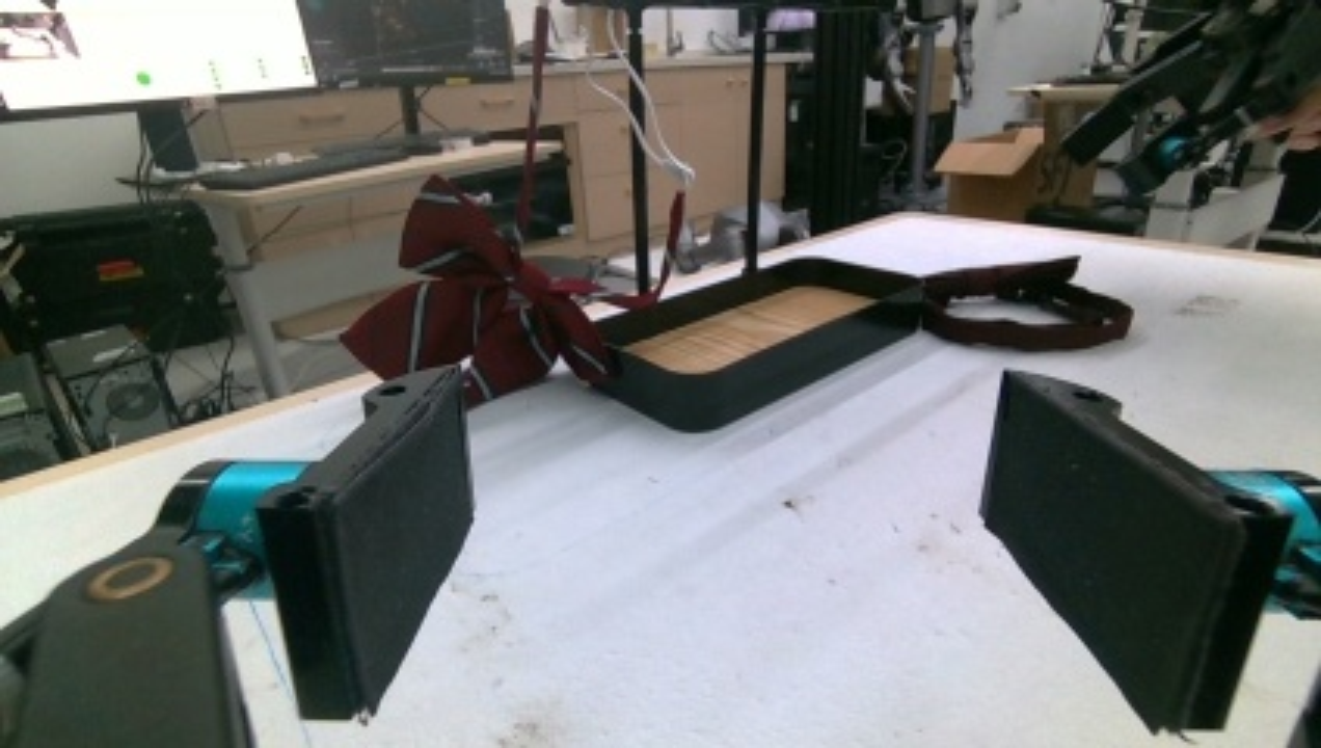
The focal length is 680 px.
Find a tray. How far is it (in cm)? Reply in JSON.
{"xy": [730, 319], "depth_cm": 42.6}
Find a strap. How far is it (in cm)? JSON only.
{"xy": [1032, 285], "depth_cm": 43.8}
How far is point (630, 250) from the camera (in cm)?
321.4
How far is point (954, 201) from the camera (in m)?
2.253
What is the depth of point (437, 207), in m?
0.317
